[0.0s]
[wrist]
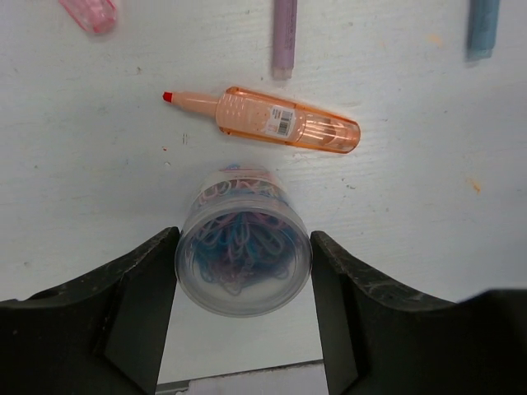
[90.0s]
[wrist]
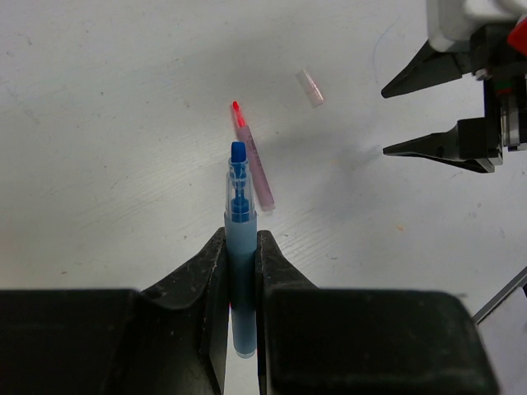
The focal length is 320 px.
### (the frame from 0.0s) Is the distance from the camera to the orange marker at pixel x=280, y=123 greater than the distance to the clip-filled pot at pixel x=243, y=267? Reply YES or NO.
YES

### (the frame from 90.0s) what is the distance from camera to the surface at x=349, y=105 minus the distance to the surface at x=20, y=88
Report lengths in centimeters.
~10.1 cm

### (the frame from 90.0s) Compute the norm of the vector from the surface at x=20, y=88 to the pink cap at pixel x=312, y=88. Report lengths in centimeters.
~25.5 cm

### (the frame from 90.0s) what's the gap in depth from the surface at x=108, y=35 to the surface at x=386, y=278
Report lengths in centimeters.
~7.2 cm

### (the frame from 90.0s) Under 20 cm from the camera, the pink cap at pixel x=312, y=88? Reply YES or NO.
NO

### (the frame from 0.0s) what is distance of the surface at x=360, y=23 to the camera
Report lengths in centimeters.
~17.8 cm

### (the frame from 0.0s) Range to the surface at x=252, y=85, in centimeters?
~18.7 cm

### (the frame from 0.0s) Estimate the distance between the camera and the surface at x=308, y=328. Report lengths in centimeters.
~26.2 cm

